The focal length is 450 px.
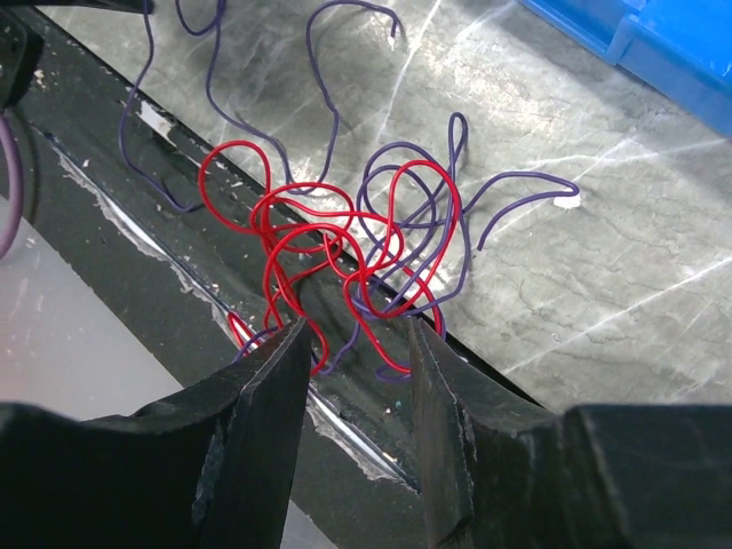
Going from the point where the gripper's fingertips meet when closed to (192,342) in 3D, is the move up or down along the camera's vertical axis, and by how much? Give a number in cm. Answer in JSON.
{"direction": "down", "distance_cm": 2.0}

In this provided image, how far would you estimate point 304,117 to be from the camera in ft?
0.713

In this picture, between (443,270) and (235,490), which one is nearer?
(235,490)

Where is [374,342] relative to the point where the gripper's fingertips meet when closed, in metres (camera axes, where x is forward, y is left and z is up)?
(0.050, -0.005, -0.013)

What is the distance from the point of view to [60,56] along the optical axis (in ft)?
0.944

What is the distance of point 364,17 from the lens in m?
0.203

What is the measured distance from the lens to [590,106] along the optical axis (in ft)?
0.552

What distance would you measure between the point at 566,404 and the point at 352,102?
0.160 m

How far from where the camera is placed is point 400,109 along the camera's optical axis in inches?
7.80

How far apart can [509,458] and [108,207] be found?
11.45 inches

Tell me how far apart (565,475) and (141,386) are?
280mm

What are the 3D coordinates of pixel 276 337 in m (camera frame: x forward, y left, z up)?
(0.123, 0.027, -0.018)

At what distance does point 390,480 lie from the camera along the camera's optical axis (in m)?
0.202

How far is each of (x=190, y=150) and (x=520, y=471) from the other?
0.249 m

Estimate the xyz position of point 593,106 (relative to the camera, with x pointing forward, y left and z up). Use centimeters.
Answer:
(16.8, -8.2, 6.3)

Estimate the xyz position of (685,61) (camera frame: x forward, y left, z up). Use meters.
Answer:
(0.111, -0.078, 0.053)

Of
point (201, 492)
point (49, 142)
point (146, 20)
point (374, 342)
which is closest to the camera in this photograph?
point (201, 492)

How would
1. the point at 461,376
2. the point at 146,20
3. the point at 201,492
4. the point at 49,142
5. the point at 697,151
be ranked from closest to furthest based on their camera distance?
1. the point at 201,492
2. the point at 461,376
3. the point at 697,151
4. the point at 146,20
5. the point at 49,142

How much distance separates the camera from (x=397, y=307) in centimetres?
20.0

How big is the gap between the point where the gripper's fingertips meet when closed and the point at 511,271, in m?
0.071

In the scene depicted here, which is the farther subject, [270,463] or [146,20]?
[146,20]

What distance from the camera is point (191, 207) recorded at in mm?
246

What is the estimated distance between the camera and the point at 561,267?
0.573 ft

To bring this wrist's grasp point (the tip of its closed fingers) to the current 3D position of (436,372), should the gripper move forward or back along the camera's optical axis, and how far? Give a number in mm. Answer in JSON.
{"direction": "back", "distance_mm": 53}

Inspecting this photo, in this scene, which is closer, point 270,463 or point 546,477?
point 546,477

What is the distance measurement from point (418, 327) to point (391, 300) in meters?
0.071
